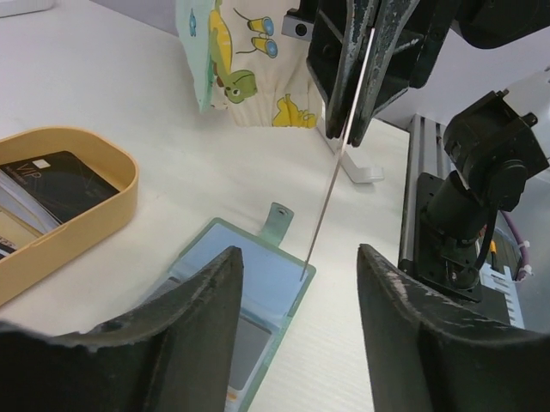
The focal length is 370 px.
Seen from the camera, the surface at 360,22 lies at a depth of 12.3 centimetres.
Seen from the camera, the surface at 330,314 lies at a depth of 30.2 centimetres.
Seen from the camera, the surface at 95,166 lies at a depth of 33.3 centimetres.
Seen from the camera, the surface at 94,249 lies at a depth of 29.4 centimetres.
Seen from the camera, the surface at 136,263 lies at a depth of 29.4 centimetres.
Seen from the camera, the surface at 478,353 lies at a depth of 4.3 centimetres.
